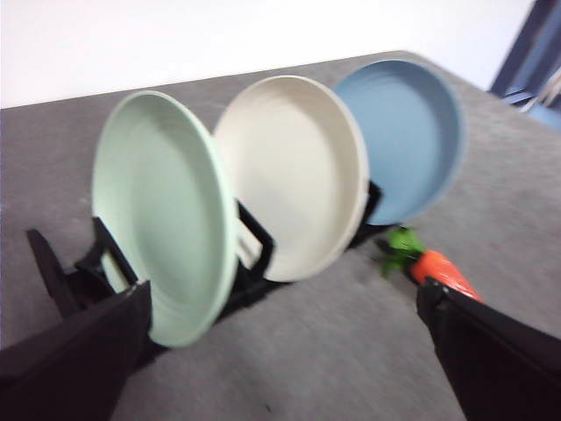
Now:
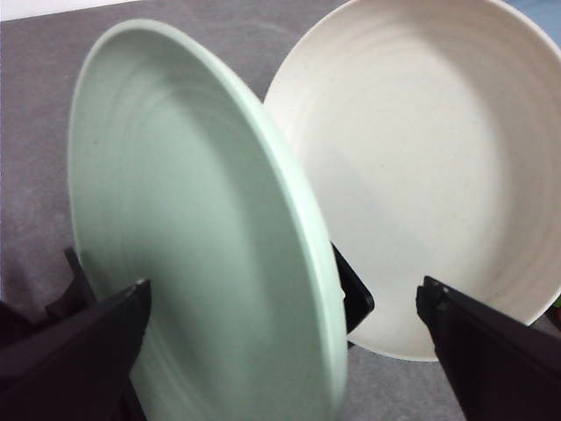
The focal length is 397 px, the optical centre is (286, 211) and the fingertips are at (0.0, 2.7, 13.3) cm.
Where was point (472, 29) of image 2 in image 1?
[313, 98]
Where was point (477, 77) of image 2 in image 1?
[320, 122]
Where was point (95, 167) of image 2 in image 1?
[111, 175]
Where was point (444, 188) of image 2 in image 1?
[312, 182]
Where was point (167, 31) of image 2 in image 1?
[160, 94]
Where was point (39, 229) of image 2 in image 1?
[62, 228]
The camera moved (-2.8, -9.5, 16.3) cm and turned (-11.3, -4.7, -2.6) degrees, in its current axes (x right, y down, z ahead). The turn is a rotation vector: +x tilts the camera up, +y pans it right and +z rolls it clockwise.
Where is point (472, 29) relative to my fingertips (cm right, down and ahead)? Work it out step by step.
In image 1: (313, 98)
Lens distortion: small
Corrected for the turn = (313, 98) rotated by (11.3, 4.7, 2.6) degrees = (357, 8)
Disparity in x = 357 - 472 = -115 px
Pixels from centre = 357 - 286 = 71 px
Depth = (focal length · move right - pixels from centre · move ahead) / disparity = (397 · (-2.8) - 71 · 16.3) / (-115) = (-1111.6 - 1157.3) / (-115) = -2268.9 / (-115) = 19.7 cm
Right of the camera = (x - centre x) · depth / focal length = (472 - 286) · 19.7 / 397 = 9.2 cm
Down from the camera = (y - centre y) · depth / focal length = (29 - 211) · 19.7 / 397 = -9.0 cm
From the fingertips = (right, down, depth) - fingertips = (9.2, -9.0, 19.7) - (0.0, 2.7, 13.3) = (9.2, -11.7, 6.4) cm
Between the fingers? no
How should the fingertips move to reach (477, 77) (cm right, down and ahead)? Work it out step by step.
In image 1: (320, 122)
Lens distortion: small
Corrected for the turn = (320, 122) rotated by (11.3, 4.7, 2.6) degrees = (363, 36)
Disparity in x = 363 - 477 = -114 px
Pixels from centre = 363 - 286 = 77 px
Depth = (focal length · move right - pixels from centre · move ahead) / disparity = (397 · (-2.8) - 77 · 16.3) / (-114) = (-1111.6 - 1255.1) / (-114) = -2366.7 / (-114) = 20.8 cm
Right of the camera ≈ 9.9 cm
Down from the camera ≈ -6.9 cm
From the fingertips = (right, down, depth) - fingertips = (9.9, -6.9, 20.8) - (0.0, 2.7, 13.3) = (9.9, -9.6, 7.5) cm
Between the fingers? no
